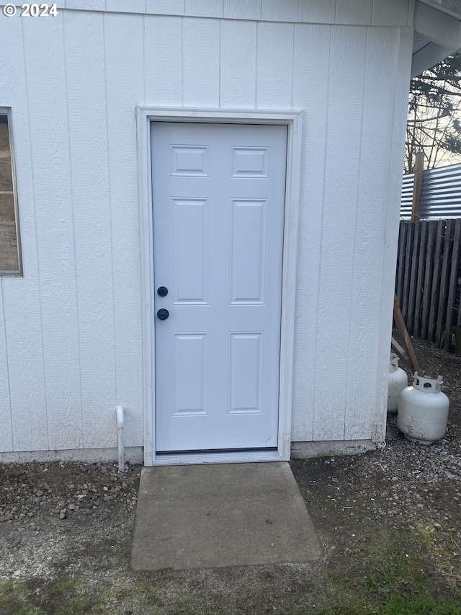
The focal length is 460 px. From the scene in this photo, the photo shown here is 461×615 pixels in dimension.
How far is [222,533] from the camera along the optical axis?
2.62 meters

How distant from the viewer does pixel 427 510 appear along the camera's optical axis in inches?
112

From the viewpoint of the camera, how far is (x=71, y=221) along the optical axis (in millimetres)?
3025

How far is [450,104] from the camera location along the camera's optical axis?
9.23 metres

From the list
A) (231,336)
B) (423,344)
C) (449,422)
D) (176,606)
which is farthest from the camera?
(423,344)

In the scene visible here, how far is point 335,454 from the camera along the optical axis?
3465mm

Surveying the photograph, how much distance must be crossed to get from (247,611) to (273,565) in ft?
1.04

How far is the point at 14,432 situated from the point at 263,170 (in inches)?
97.7

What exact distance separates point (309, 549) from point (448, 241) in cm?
512

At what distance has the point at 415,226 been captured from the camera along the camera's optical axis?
7.12 m

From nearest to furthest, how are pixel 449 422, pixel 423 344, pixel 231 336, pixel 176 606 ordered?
1. pixel 176 606
2. pixel 231 336
3. pixel 449 422
4. pixel 423 344

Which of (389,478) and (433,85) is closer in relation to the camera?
(389,478)

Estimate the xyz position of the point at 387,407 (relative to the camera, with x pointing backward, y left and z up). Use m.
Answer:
(-4.16, -1.42, -0.90)

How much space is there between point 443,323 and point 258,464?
4.30 m

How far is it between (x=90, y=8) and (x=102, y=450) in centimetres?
288

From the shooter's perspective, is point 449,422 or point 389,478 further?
point 449,422

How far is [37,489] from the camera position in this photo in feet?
9.86

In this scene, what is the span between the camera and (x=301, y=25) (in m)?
2.97

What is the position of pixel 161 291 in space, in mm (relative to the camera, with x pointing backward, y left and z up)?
(-3156, 471, 108)

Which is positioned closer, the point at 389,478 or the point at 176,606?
the point at 176,606

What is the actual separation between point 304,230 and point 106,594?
2.40 metres

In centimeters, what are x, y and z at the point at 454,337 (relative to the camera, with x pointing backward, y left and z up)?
(-620, -302, -40)

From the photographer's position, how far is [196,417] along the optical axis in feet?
10.9
